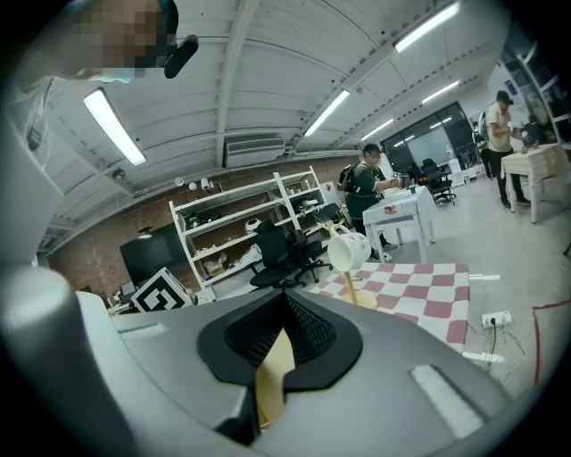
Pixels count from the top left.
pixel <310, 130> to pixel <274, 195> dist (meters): 1.60
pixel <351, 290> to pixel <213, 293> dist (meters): 2.72
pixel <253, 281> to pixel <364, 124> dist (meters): 4.82
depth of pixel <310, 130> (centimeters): 232
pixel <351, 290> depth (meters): 0.42
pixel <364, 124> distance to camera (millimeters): 3117
